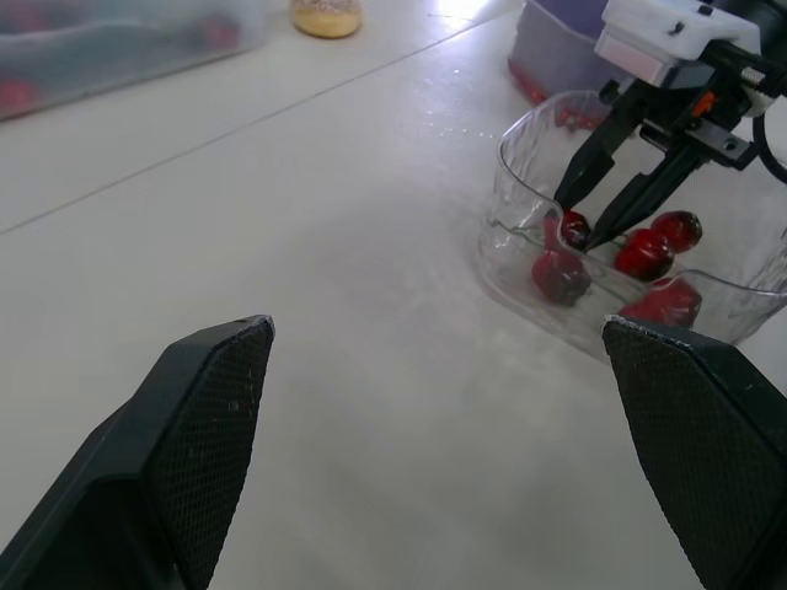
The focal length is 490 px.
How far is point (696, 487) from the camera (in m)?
0.07
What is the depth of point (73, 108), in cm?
35.4
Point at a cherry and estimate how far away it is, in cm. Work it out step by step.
Position in the image: (679, 226)
Opposite edges: (666, 214), (695, 244)
Size in the image = √((695 - 666)² + (244 - 214)²) = 42 px
Actual size ≈ 2.3 cm
Depth = focal length × actual size / size in the image = 490 × 2.3 / 42 = 26.8 cm
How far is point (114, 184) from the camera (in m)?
0.30
